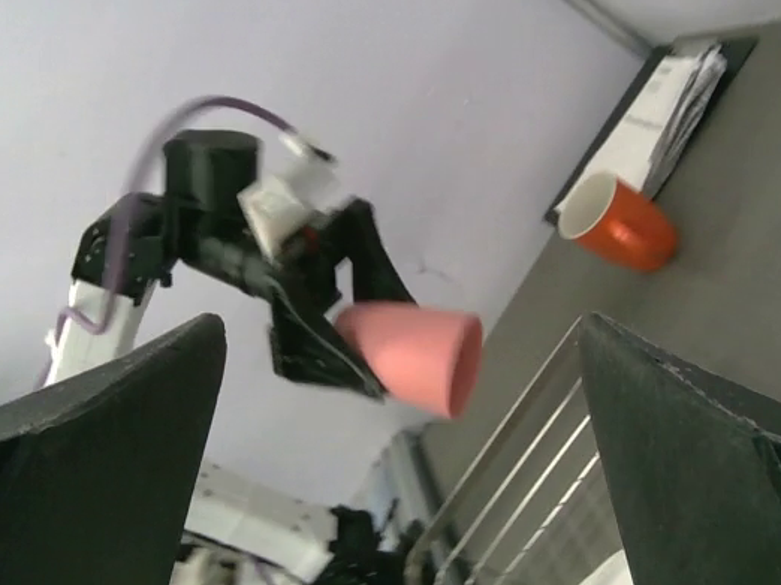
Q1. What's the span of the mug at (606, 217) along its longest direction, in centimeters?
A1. Roughly 12.4 cm.

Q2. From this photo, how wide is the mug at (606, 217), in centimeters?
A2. Maybe 7.3 cm.

